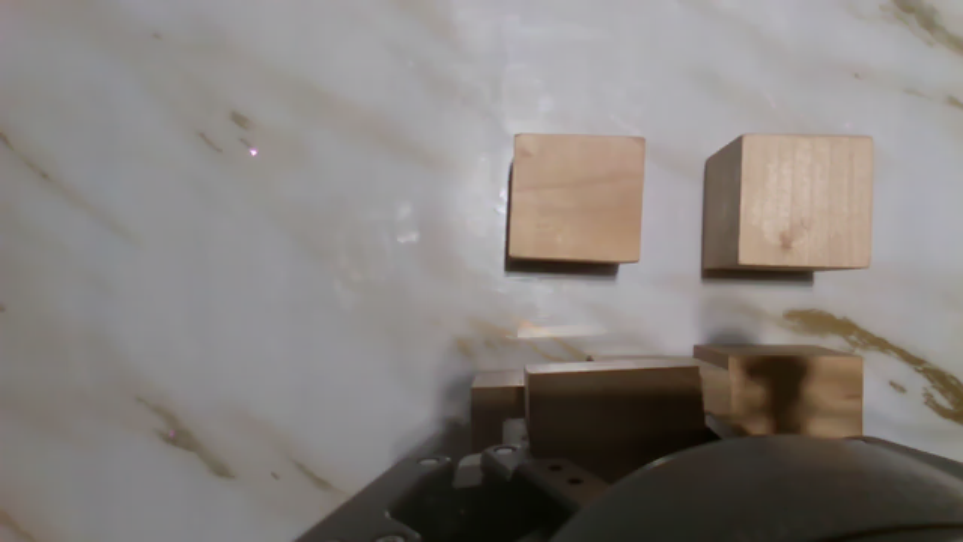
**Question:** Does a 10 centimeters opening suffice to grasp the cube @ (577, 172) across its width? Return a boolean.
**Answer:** True

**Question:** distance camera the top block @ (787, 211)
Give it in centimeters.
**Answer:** Approximately 25 centimeters.

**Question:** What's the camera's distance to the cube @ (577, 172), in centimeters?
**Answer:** Approximately 25 centimeters.

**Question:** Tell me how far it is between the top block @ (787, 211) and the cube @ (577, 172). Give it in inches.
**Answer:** Approximately 3 inches.

